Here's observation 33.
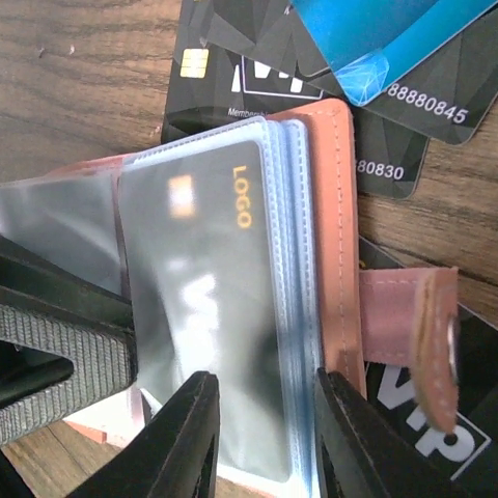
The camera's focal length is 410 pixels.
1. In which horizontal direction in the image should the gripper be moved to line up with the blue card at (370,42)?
right
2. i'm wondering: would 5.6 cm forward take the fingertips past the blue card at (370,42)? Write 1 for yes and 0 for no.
1
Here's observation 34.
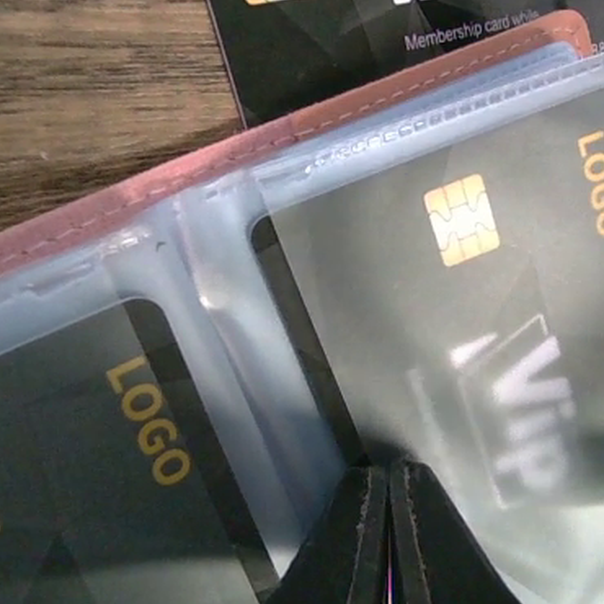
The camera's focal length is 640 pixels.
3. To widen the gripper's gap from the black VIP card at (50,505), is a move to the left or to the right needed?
right
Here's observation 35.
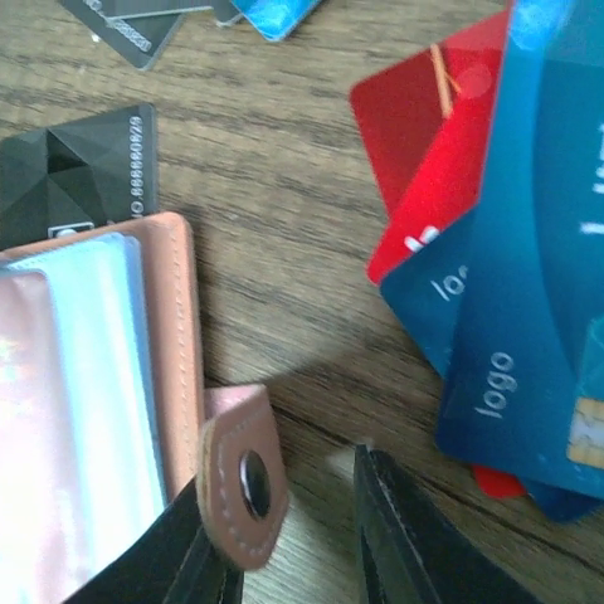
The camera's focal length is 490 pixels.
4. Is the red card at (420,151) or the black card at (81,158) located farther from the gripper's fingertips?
black card
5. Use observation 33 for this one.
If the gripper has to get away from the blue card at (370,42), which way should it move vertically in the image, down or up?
down
